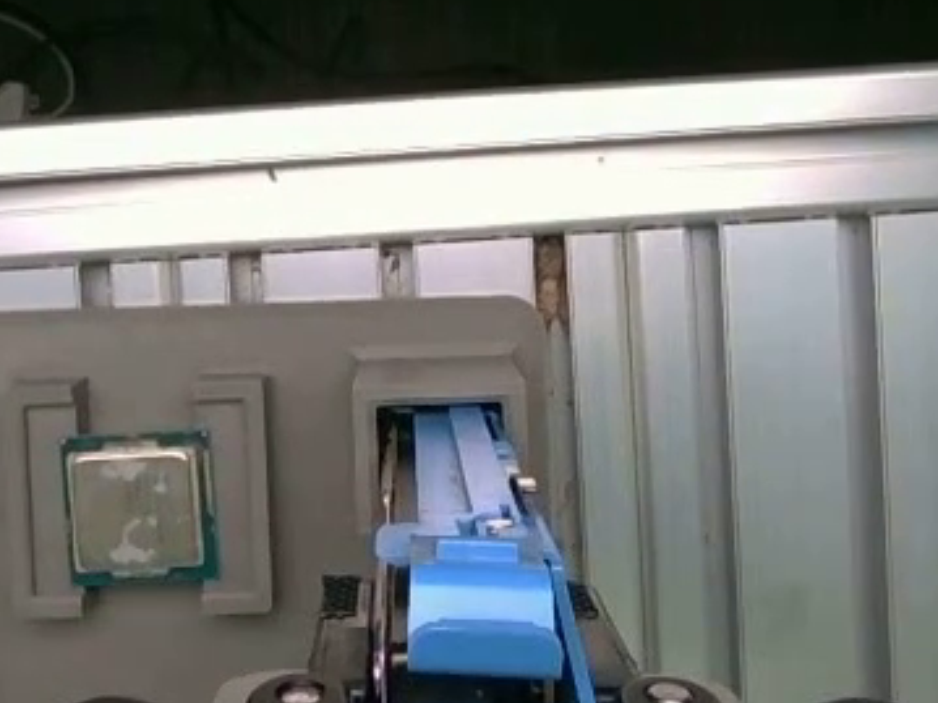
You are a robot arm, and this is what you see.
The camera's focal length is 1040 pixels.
What's the grasp width for the processor chip at pixel (x=137, y=490)?
Best guess: 3.4 cm.
